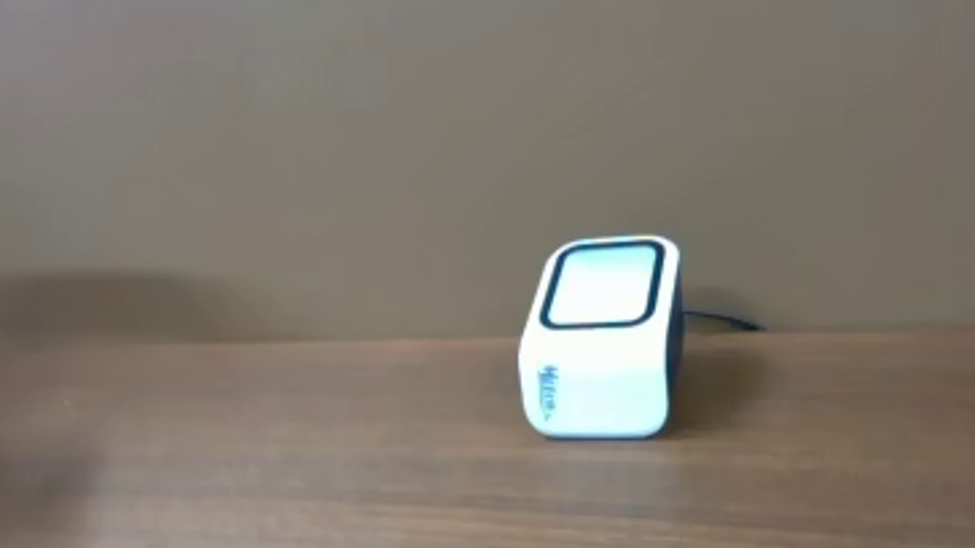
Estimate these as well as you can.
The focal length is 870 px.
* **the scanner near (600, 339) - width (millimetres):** 94
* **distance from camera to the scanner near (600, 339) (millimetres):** 505
